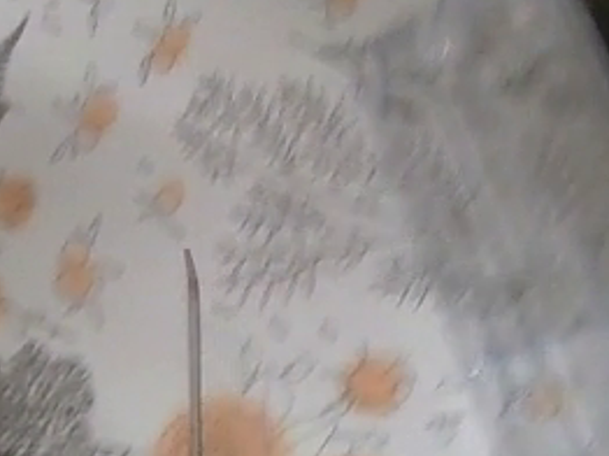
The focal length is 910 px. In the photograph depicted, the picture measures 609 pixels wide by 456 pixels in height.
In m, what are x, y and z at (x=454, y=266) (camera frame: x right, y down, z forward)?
(0.045, 0.012, 0.287)

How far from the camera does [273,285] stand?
29.2 cm

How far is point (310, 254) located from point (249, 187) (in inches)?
1.20

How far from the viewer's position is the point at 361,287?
0.947 feet

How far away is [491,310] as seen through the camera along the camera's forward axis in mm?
282

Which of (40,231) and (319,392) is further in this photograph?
(40,231)

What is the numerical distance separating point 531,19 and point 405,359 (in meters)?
0.117

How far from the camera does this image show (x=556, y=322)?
0.279m

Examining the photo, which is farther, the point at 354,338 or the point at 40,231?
the point at 40,231

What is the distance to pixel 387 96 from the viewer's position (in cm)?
30.4

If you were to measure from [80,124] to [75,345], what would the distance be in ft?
0.257

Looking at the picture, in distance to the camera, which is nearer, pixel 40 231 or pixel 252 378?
pixel 252 378

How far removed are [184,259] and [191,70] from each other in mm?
67

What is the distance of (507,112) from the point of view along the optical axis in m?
0.297

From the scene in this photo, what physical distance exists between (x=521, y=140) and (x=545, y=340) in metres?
0.063

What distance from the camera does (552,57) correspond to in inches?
11.83

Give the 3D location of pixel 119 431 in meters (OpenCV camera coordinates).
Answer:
(-0.059, 0.065, 0.286)

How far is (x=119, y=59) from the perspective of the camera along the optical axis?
0.319m

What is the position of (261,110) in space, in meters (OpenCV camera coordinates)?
(-0.015, -0.039, 0.308)

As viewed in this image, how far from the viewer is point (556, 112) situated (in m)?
0.295

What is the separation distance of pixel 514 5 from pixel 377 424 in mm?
142
